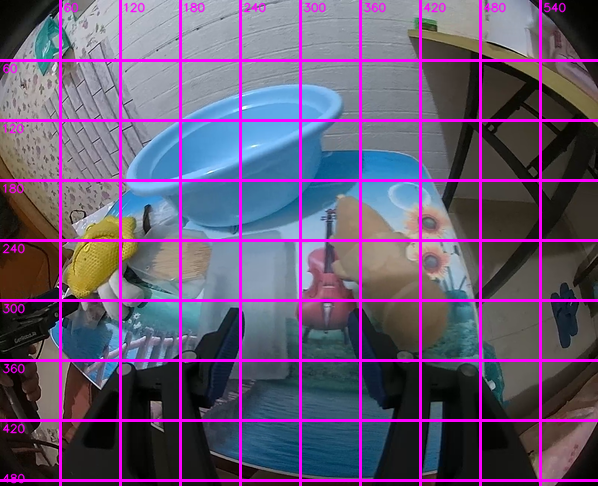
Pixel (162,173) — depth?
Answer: 0.235 m
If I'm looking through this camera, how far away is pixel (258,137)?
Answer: 0.318 m
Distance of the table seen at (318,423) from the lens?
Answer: 0.118 m
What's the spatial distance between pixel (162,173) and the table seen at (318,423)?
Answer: 0.297 m
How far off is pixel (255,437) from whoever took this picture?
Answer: 0.116 m
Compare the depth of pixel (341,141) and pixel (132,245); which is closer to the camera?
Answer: Pixel (132,245)
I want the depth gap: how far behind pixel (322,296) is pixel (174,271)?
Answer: 0.030 m
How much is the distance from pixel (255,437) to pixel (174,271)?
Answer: 0.166 m
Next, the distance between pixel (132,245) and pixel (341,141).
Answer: 0.675 m
